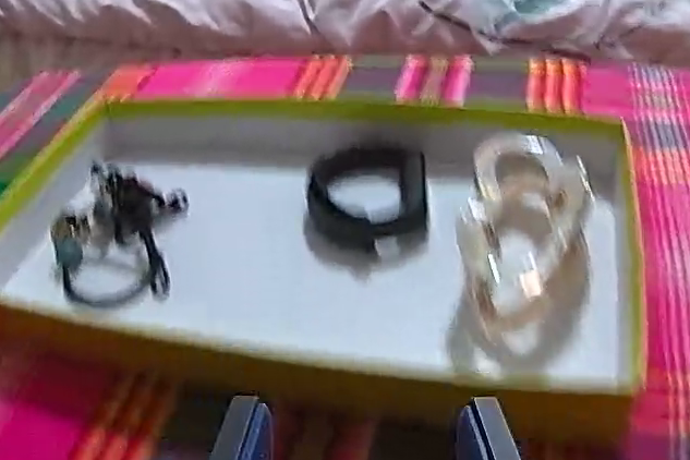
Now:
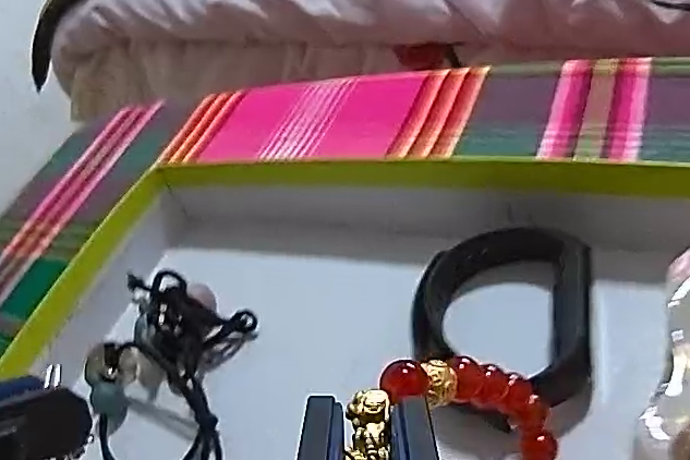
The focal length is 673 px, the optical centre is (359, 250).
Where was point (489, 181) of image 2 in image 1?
[359, 116]
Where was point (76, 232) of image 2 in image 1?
[15, 161]
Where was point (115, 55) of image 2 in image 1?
[4, 46]
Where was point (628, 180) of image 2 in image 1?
[456, 116]
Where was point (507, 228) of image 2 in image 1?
[369, 143]
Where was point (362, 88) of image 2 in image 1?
[254, 64]
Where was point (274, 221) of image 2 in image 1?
[193, 145]
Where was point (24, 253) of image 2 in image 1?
out of view
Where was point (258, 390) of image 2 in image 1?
[190, 245]
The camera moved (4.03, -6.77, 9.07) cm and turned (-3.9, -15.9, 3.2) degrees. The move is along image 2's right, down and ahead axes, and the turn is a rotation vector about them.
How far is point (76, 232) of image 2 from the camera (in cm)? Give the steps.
In image 1: (15, 161)
Lens distortion: too large to triangulate
Depth ≈ 33.7 cm
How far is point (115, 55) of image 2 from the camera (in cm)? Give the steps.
In image 1: (4, 46)
Lens distortion: too large to triangulate
Depth ≈ 75.0 cm
